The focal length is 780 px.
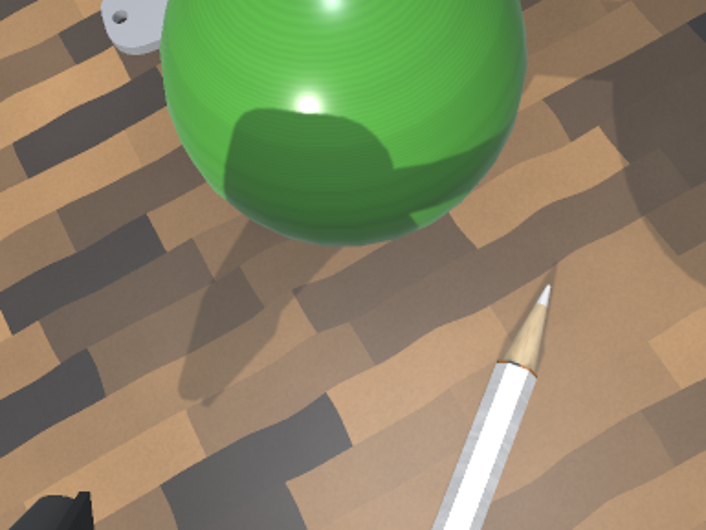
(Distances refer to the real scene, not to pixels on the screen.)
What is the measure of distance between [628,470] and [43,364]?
12.4 centimetres

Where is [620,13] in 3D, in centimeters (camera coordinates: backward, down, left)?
(-18.6, -5.8, -6.2)

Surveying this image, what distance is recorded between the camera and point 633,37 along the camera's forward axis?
0.183 metres

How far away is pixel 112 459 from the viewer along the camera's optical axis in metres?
0.159

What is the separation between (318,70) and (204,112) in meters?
0.022

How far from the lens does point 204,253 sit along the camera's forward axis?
174mm

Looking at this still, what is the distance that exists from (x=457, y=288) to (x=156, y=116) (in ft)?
0.274

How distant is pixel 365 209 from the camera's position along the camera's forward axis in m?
0.130

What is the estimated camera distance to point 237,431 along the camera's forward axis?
158 millimetres

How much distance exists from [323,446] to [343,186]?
5.8 cm

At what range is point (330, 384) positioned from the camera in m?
0.160

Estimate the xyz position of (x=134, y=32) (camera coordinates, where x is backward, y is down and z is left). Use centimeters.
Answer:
(-19.4, -5.7, 5.4)

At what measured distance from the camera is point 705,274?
161 millimetres

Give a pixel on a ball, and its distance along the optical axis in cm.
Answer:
[343, 57], 11.5 cm

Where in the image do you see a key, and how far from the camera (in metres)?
(138, 11), 0.196 metres

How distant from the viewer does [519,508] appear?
14.7 cm
